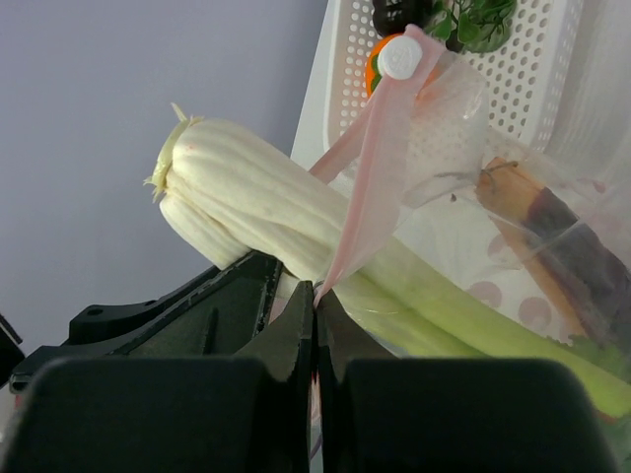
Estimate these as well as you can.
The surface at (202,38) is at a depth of 21.0 inches.
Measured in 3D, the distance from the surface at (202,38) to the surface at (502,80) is 15.7 inches.
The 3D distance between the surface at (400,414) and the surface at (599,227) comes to 12.8 inches.
